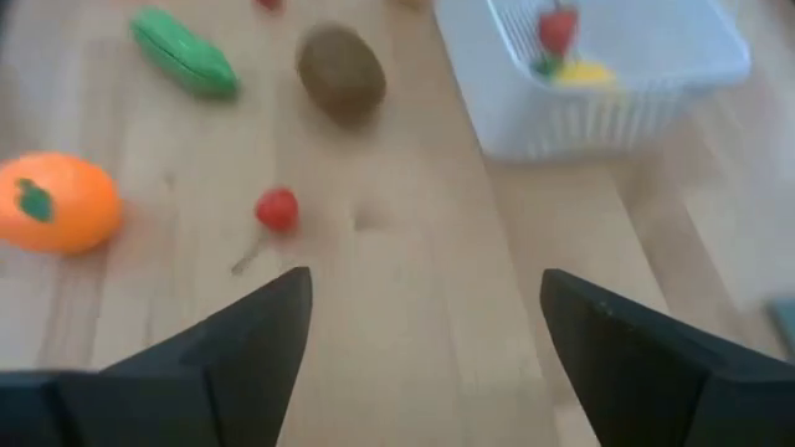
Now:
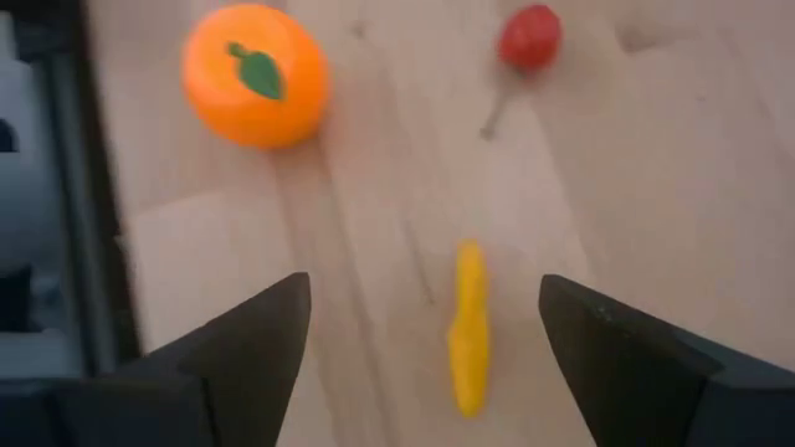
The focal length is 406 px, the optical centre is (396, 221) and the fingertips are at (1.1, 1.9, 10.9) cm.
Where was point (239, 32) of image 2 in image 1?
[32, 173]
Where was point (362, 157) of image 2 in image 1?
[133, 272]
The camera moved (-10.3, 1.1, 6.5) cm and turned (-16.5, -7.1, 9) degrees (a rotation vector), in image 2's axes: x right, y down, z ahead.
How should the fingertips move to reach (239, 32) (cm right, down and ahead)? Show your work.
Match in image 1: (32, 173)
Lens distortion: small
With the camera's turn undone = (32, 173) rotated by (16.5, 7.1, -9) degrees = (86, 112)
Shift in x = 86 - 239 = -153 px
Pixels from centre = 86 - 396 = -310 px
Depth = (focal length × move right - pixels from centre × move ahead) / shift = (406 × (-10.3) - (-310) × 6.5) / (-153) = (-4181.8 - (-2015)) / (-153) = -2166.8 / (-153) = 14.2 cm
Right of the camera = (x - centre x) × depth / focal length = (239 - 396) × 14.2 / 406 = -5.5 cm
Down from the camera = (y - centre y) × depth / focal length = (32 - 221) × 14.2 / 406 = -6.6 cm
Offset = (right, down, depth) - fingertips = (-5.5, -6.6, 14.2) - (1.1, 1.9, 10.9) = (-6.6, -8.5, 3.3) cm
Is that point where the fingertips would close? no
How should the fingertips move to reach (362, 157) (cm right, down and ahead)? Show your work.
Match in image 1: (133, 272)
Lens distortion: small
With the camera's turn undone = (133, 272) rotated by (16.5, 7.1, -9) degrees = (202, 189)
Shift in x = 202 - 362 = -160 px
Pixels from centre = 202 - 396 = -194 px
Depth = (focal length × move right - pixels from centre × move ahead) / shift = (406 × (-10.3) - (-194) × 6.5) / (-160) = (-4181.8 - (-1261)) / (-160) = -2920.8 / (-160) = 18.3 cm
Right of the camera = (x - centre x) × depth / focal length = (362 - 396) × 18.3 / 406 = -1.5 cm
Down from the camera = (y - centre y) × depth / focal length = (157 - 221) × 18.3 / 406 = -2.9 cm
Offset = (right, down, depth) - fingertips = (-1.5, -2.9, 18.3) - (1.1, 1.9, 10.9) = (-2.6, -4.8, 7.4) cm
Is that point where the fingertips would close? no
